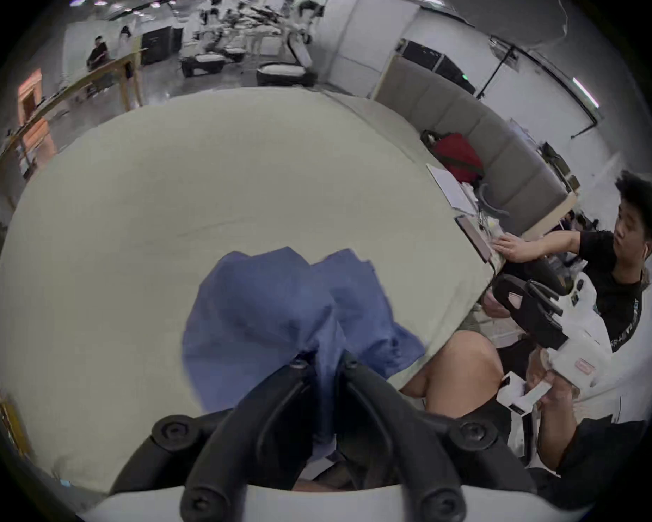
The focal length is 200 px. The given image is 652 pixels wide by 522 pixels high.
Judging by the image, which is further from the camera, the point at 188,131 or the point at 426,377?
the point at 188,131

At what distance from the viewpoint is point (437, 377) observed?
28.3 cm

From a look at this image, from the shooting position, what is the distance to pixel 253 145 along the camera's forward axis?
1.334 feet

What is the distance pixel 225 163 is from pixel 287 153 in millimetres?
145

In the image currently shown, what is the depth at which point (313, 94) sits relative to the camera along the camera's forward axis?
29.09 inches

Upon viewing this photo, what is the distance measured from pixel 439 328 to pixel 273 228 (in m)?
0.335

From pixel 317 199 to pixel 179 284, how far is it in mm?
277

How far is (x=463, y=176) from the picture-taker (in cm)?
62.8

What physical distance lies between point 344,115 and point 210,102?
51.7 cm

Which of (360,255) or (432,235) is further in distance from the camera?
(432,235)

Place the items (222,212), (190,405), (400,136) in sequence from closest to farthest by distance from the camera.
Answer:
(190,405) → (222,212) → (400,136)

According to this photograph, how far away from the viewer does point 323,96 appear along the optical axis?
753 mm

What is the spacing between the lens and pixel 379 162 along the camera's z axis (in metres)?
0.518

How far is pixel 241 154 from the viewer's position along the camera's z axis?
0.381 metres

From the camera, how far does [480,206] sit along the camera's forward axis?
0.597 meters

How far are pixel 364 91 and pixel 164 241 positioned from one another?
298.8 centimetres

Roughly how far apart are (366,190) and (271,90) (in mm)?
737

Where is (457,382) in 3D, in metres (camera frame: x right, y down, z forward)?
(0.219, 0.201, 0.246)

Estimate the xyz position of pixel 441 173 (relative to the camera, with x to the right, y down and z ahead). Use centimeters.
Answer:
(43.7, -33.3, 63.0)

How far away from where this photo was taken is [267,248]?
0.945ft

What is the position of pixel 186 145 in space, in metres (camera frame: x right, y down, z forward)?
(-0.335, -0.281, 0.356)

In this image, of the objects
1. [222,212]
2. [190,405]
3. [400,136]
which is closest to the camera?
[190,405]

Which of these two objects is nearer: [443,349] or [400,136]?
[443,349]
